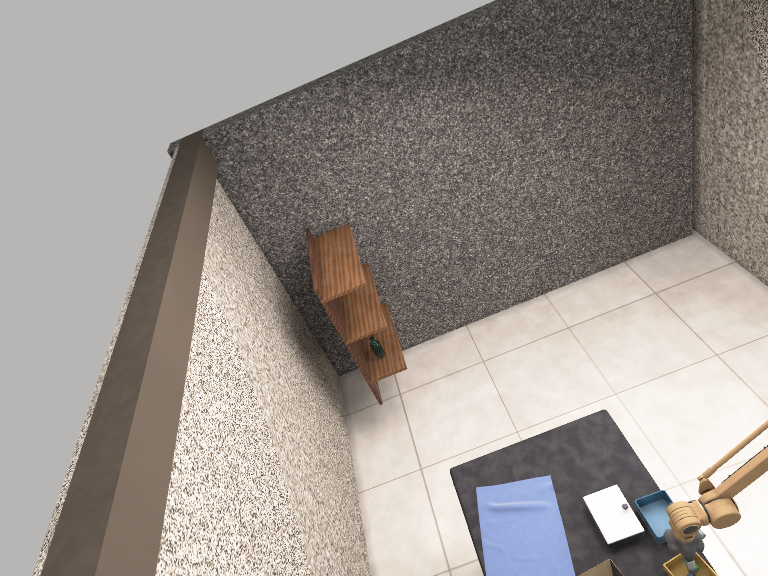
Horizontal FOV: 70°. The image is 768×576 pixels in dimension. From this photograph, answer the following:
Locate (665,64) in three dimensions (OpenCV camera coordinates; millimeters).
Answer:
(1580, -1255, 3064)

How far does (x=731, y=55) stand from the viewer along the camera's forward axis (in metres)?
2.823

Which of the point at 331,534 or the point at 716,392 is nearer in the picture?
the point at 331,534

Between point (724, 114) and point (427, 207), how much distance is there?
1.732 m

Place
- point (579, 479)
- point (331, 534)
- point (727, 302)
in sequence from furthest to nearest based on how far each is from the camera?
1. point (727, 302)
2. point (331, 534)
3. point (579, 479)

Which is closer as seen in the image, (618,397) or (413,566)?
(413,566)

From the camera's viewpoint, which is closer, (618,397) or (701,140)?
(618,397)

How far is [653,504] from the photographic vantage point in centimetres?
190.7

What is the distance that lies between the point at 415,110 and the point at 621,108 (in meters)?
1.231

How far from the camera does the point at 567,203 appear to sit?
3.485 metres

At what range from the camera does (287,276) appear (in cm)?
341.9

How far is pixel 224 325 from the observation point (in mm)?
2237

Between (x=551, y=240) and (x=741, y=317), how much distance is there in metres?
1.179

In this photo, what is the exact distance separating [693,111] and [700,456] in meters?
2.032

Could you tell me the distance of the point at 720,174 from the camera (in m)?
3.311

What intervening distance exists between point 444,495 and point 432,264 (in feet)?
4.636

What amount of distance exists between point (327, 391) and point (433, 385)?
2.311 feet

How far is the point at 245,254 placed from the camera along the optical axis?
2.929 meters

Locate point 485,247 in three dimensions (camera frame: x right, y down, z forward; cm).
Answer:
(66.3, -26.5, 356.8)

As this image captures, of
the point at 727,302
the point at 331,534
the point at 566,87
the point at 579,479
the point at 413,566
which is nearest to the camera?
the point at 579,479

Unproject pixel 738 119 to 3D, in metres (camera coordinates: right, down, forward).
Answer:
(1.925, -0.915, 2.963)

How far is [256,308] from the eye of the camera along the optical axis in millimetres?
2741

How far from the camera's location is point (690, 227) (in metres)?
3.788
